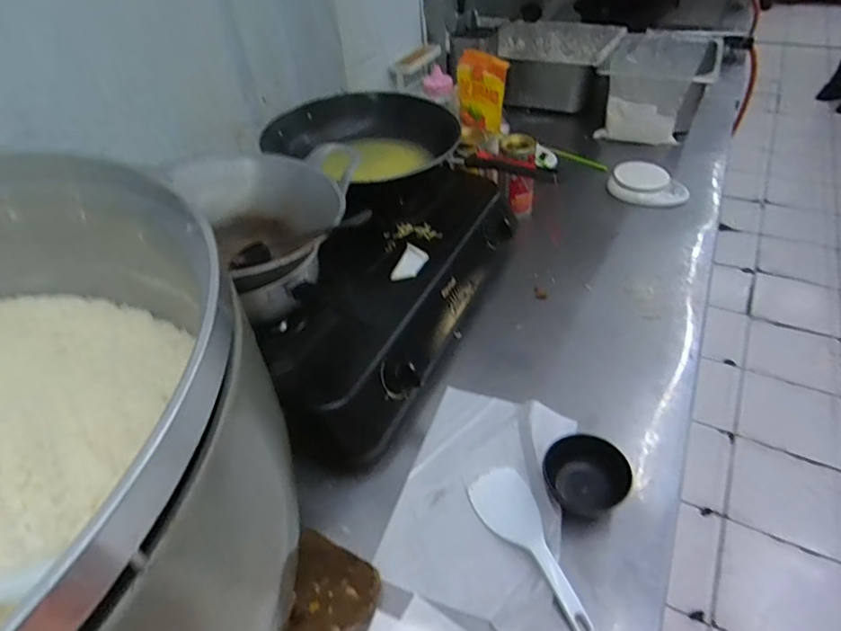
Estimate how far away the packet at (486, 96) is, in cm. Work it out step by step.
Edges: (485, 51), (475, 128)
Actual span: about 15.5 cm
Apparent span = sqrt((485 - 475)^2 + (128 - 51)^2) = 78 px
Focal length: about 520 px
Distance from the camera = focal length * actual span / apparent span = 520 * 15.5 / 78 = 103.3 cm
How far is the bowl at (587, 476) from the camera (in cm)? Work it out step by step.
Edges: (543, 476), (633, 476)
Actual span: about 10.4 cm
Apparent span = 633 - 543 = 90 px
Distance from the camera = focal length * actual span / apparent span = 520 * 10.4 / 90 = 60.1 cm
